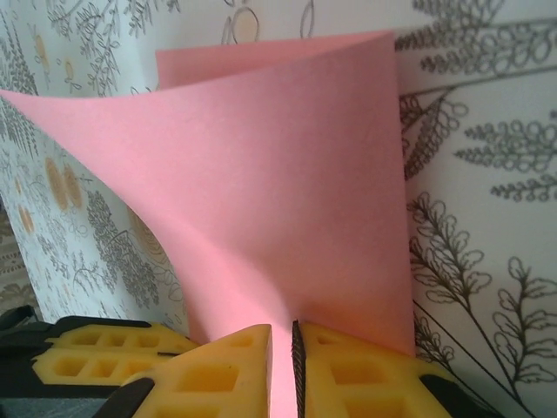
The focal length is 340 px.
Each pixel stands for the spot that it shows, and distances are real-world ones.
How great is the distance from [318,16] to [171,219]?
0.076 m

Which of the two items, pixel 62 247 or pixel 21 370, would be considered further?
pixel 62 247

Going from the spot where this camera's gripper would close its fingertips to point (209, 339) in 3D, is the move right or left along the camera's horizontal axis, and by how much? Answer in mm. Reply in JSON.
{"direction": "left", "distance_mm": 30}

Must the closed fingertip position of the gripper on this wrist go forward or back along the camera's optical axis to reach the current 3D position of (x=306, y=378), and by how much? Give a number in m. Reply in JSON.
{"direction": "back", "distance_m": 0.029}

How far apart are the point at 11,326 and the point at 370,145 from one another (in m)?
0.185

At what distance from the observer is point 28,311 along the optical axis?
17.0cm

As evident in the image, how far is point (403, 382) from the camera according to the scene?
0.060 m

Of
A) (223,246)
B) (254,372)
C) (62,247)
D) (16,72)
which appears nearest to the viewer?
(254,372)

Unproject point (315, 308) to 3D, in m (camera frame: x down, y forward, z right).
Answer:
(0.025, 0.084, 0.008)

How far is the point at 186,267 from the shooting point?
12.7 cm

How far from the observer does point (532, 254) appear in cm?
5.2

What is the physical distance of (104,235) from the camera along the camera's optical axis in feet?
0.652

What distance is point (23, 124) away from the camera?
0.270 m

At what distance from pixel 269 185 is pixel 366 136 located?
25mm

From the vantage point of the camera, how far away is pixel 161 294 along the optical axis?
162 mm

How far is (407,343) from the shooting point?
0.235ft

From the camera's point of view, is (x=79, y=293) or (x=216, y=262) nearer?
(x=216, y=262)

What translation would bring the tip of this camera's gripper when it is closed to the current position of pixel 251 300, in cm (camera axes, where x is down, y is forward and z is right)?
(-0.7, 1.1, -1.0)

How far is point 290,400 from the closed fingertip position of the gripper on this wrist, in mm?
28

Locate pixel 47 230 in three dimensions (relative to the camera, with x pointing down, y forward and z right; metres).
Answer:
(0.021, 0.320, -0.222)

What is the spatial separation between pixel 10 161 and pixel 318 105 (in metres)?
0.426

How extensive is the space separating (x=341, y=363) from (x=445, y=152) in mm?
46

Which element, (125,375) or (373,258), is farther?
(125,375)

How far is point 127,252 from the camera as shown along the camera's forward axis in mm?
180

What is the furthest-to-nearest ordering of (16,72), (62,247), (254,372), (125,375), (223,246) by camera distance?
(62,247) > (16,72) > (125,375) > (223,246) > (254,372)

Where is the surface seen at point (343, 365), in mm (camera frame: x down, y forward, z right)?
(32, 70, 13)

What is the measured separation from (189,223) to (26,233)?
1.420 feet
